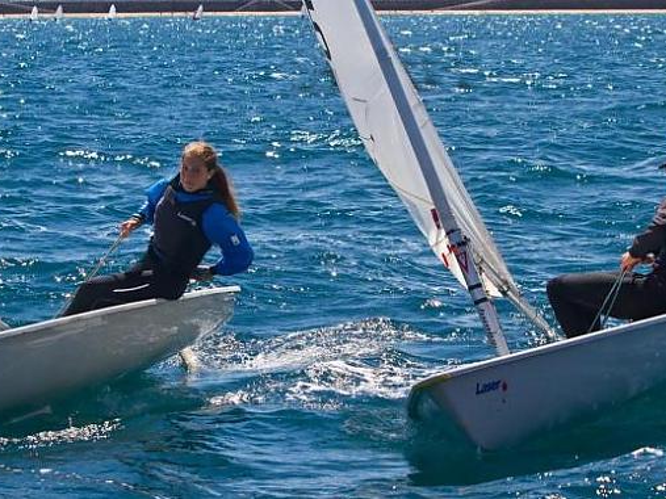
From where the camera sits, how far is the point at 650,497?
11.1m

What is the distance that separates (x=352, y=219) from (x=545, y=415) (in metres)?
11.6

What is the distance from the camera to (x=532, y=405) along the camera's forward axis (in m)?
12.1

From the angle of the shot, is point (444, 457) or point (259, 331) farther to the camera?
point (259, 331)

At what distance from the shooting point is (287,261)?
20.5m

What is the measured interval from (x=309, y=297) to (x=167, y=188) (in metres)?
4.24

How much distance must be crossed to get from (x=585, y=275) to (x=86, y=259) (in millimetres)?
7306

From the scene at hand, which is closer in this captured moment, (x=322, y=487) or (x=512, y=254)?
(x=322, y=487)

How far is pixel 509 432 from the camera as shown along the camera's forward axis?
12.1 meters

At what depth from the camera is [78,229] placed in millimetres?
22884

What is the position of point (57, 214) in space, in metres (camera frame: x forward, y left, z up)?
(24.20, 2.00, 0.25)

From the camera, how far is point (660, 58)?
7109 cm

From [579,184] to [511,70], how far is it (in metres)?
36.6

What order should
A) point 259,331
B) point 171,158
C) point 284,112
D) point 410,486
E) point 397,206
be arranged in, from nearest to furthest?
point 410,486
point 259,331
point 397,206
point 171,158
point 284,112

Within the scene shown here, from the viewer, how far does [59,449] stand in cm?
1269

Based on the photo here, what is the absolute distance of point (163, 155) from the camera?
32431mm

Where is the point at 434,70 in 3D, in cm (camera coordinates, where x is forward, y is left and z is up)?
(6651, -201, 357)

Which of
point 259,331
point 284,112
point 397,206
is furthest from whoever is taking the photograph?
point 284,112

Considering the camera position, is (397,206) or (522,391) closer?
(522,391)

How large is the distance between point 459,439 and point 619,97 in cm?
3471

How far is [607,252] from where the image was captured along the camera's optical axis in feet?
67.6

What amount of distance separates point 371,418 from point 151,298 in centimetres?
141

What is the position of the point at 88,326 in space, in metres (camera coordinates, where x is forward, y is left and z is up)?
(13.73, 1.00, -0.32)
